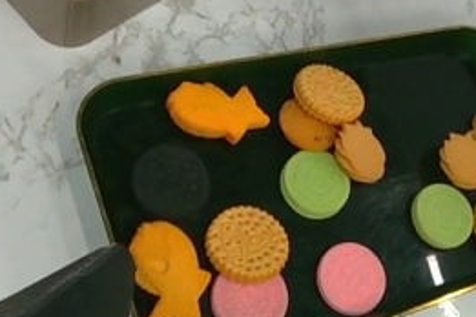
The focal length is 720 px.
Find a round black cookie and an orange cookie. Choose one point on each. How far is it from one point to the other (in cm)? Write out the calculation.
Round black cookie: at (172, 183), depth ≈ 40.8 cm
Orange cookie: at (310, 133), depth ≈ 45.3 cm
Gap in the image plane ≈ 8.3 cm
Depth gap = 45.3 - 40.8 = 4.5 cm
Total distance = √(gap in the image plane² + depth gap²) = √(8.3² + 4.5²) = 9.4 cm
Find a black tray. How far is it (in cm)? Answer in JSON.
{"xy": [427, 82], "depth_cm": 52.4}
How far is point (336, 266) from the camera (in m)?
0.434
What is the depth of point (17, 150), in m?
0.396
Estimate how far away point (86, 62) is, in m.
0.431
